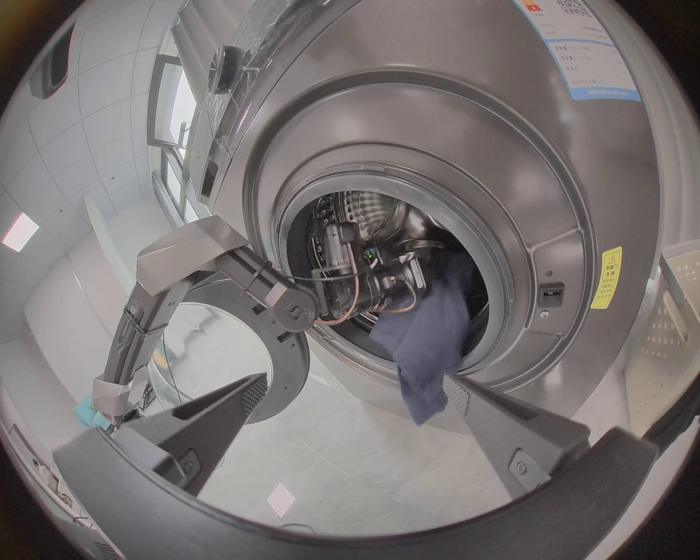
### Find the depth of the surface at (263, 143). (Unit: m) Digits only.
0.167

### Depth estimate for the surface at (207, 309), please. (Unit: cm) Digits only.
30.4

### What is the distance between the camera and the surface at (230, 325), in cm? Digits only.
32.0

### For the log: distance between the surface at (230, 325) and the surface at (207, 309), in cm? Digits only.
5.3

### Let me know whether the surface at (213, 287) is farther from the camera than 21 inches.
no

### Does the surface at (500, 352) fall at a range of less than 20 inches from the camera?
yes

